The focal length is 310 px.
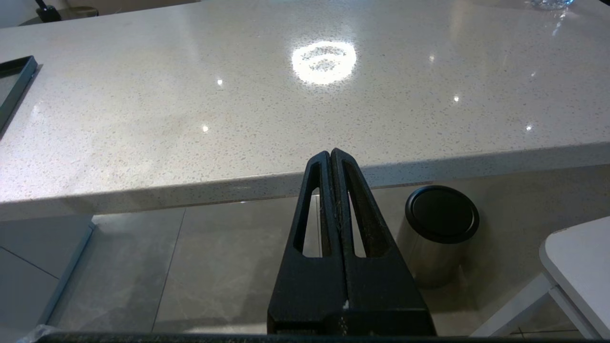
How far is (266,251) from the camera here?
1.184 m

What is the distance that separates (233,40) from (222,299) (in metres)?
0.877

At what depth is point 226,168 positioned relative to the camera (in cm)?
35.8

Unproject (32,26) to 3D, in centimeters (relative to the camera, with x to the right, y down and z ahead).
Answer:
(-70.2, -37.4, 76.9)

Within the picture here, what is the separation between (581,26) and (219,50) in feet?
1.966

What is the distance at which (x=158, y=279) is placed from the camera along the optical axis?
115.2 centimetres

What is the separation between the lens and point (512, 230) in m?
0.769

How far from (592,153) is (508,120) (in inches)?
3.45

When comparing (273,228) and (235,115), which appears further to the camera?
(273,228)

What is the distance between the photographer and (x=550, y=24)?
0.487 meters

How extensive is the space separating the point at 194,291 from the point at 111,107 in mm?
838

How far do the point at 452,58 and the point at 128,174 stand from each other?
0.479m

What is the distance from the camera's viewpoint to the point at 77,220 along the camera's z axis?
1176 mm

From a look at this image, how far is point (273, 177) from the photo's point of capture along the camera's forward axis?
341 mm

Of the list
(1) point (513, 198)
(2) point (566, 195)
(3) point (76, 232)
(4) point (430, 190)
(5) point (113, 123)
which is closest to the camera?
(5) point (113, 123)

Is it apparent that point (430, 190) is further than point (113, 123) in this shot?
Yes

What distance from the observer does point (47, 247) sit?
1.046 meters

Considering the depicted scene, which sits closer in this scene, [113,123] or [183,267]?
[113,123]

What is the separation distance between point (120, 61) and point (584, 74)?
0.752 meters

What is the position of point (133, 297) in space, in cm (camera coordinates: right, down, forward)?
(-64.3, 45.9, 111.7)

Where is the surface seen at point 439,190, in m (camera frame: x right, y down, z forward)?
(0.408, 0.054, 0.943)

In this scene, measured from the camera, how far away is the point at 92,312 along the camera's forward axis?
1096 mm

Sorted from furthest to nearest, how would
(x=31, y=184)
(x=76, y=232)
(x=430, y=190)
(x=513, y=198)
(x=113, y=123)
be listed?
(x=76, y=232)
(x=430, y=190)
(x=513, y=198)
(x=113, y=123)
(x=31, y=184)
